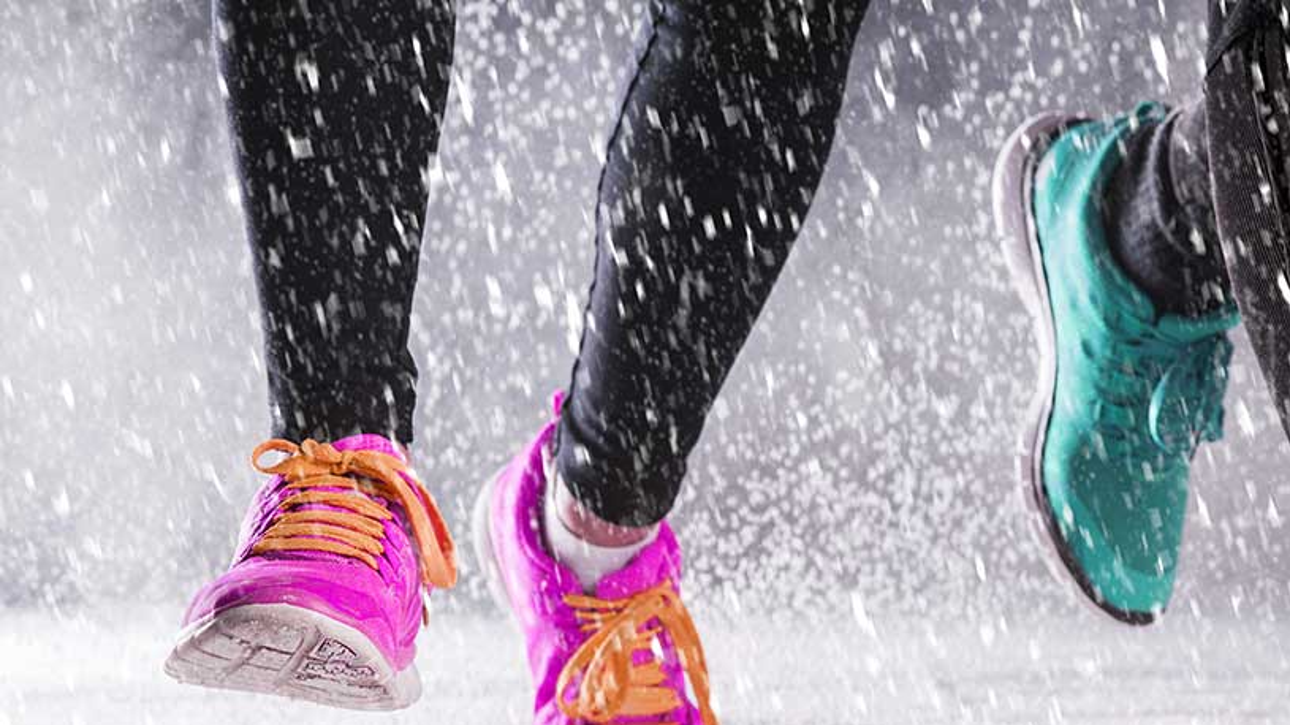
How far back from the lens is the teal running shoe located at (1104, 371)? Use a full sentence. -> The depth of the teal running shoe located at (1104, 371) is 118.3 cm.
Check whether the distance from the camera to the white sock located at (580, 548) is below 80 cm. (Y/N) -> N
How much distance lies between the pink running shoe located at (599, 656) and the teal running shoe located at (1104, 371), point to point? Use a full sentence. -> The distance from the pink running shoe located at (599, 656) to the teal running shoe located at (1104, 371) is 28.1 cm.
